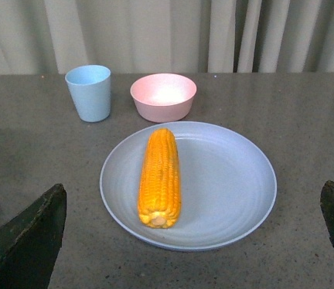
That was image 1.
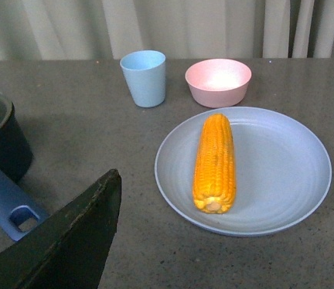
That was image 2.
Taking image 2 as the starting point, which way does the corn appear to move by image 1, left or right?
Left.

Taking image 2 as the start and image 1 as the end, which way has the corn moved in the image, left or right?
Left.

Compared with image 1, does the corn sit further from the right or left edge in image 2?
Left.

